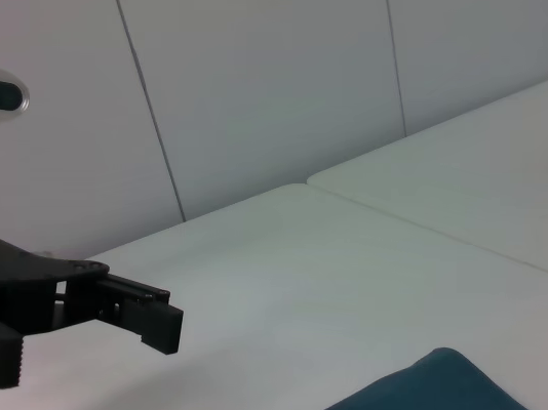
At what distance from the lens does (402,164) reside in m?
0.857

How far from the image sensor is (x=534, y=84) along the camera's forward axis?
1.075 meters

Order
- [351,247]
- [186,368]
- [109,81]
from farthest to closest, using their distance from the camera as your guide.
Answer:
1. [109,81]
2. [351,247]
3. [186,368]

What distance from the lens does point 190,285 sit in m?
0.657

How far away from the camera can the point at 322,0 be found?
0.872 m

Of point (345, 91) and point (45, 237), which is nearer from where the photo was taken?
point (45, 237)

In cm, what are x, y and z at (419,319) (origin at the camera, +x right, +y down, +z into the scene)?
(11.8, 9.3, 49.9)

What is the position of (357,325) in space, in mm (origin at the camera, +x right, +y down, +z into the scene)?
(69, 100, 512)

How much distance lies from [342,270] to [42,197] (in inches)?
15.98

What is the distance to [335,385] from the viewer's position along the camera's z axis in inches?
17.55

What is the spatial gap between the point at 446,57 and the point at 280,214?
0.416 meters

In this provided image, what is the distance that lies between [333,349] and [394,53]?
591 millimetres

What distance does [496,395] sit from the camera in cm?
40.0

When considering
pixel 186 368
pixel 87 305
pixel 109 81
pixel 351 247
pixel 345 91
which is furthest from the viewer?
pixel 345 91

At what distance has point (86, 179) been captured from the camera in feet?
2.651

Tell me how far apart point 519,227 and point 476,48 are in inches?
19.39

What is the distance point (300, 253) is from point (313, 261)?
0.027 meters

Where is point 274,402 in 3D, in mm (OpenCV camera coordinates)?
(0, 141, 444)

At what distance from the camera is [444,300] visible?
516mm

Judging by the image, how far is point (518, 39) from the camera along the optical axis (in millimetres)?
1035

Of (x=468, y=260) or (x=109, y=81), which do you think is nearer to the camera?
(x=468, y=260)

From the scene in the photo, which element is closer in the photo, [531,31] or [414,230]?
[414,230]

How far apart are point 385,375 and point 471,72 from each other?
0.711 metres
